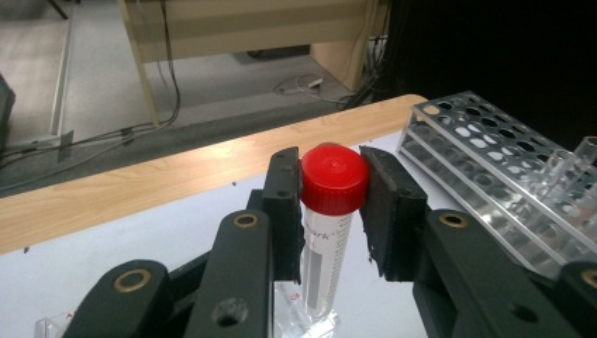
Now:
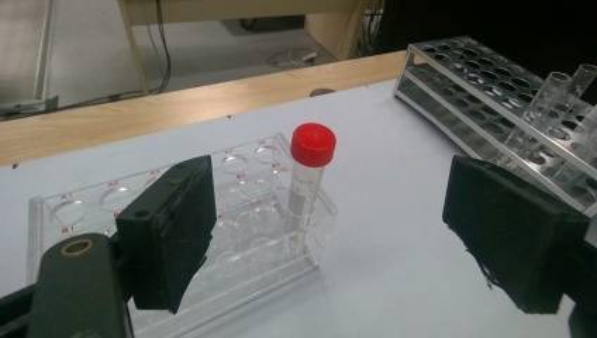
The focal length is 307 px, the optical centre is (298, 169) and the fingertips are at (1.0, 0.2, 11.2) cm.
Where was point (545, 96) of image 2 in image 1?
[550, 171]
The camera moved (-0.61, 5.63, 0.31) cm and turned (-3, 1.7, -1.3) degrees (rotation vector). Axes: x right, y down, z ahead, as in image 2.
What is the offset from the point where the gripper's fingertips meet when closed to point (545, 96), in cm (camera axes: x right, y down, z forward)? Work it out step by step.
Same point in image 1: (550, 171)
Lens distortion: small
With the camera's turn undone = (550, 171) rotated by (3, -1.7, 1.3) degrees = (535, 161)
Disparity in y = 161 - 96 = 65 px
Pixels from centre = 161 - 169 = -8 px
Depth = (focal length * move down - pixels from centre * move ahead) / disparity = (307 * 5.63 - (-8) * 0.31) / 65 = (1728.41 - (-2.48)) / 65 = 1730.89 / 65 = 26.6 cm
Right of the camera ~ 21.7 cm
Down from the camera ~ -6.4 cm
Offset = (right, down, depth) - fingertips = (21.7, -6.4, 26.6) - (1.0, 0.2, 11.2) = (20.7, -6.6, 15.4) cm
Between the fingers? no
